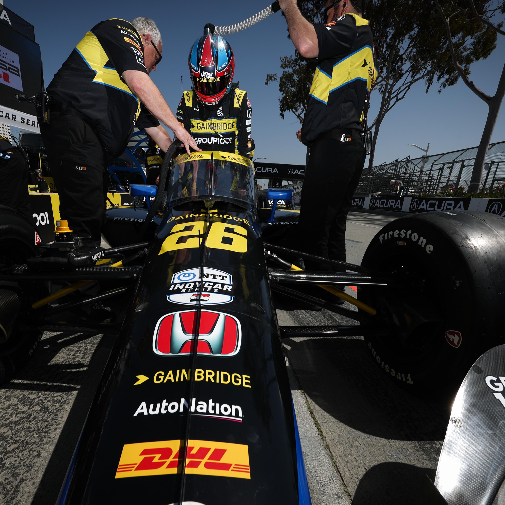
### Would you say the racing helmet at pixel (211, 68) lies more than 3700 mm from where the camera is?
no

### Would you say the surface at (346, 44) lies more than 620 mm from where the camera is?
yes

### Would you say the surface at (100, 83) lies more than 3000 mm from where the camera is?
no

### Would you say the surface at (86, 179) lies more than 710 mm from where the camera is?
yes

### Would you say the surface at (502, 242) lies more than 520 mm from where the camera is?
yes

